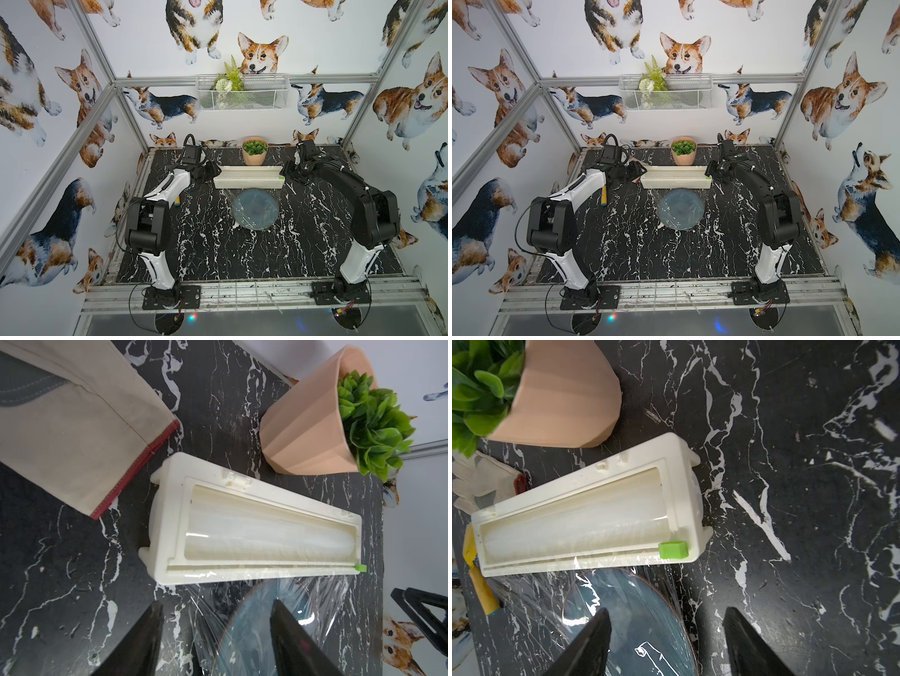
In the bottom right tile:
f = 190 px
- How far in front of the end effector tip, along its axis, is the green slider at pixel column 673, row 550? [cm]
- roughly 4.9 cm
